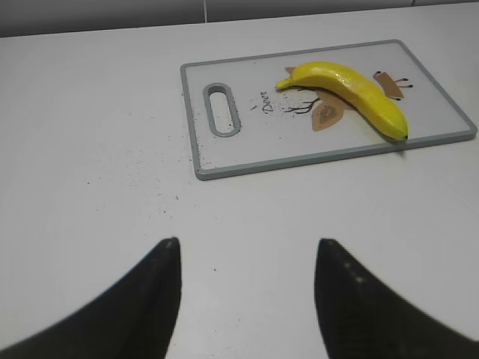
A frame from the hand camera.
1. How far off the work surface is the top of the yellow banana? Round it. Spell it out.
four centimetres
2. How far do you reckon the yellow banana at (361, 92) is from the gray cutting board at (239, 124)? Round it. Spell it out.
sixteen centimetres
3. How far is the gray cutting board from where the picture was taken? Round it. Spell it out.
forty-eight centimetres
